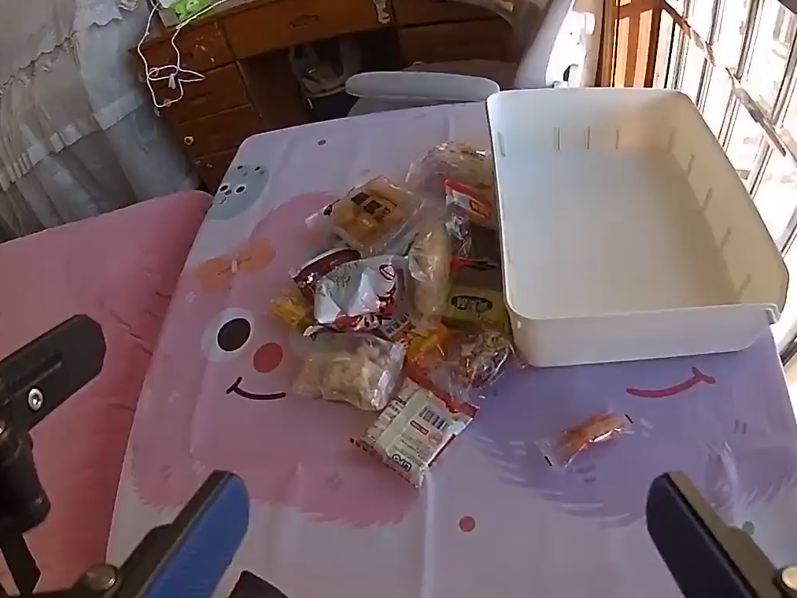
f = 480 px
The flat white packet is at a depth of 38cm.
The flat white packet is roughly 6cm across.
